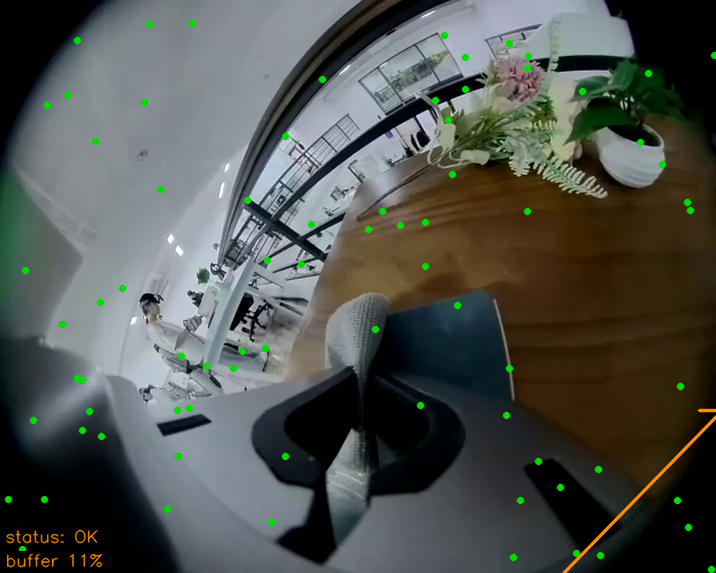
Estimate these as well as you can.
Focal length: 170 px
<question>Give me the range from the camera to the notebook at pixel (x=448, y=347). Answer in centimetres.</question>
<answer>8.7 centimetres.</answer>
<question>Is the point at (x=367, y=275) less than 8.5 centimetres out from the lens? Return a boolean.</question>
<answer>False</answer>
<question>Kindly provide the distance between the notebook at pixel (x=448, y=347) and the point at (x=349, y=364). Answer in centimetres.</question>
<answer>6.0 centimetres.</answer>
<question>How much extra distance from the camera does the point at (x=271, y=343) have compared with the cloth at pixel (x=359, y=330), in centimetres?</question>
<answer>175.7 centimetres.</answer>
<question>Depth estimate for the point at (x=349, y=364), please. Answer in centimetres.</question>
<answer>10.1 centimetres.</answer>
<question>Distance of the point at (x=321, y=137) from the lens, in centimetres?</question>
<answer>426.7 centimetres.</answer>
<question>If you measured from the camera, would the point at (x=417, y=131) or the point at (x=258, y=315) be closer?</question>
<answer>The point at (x=258, y=315).</answer>
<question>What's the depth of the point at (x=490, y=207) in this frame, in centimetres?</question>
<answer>12.0 centimetres.</answer>
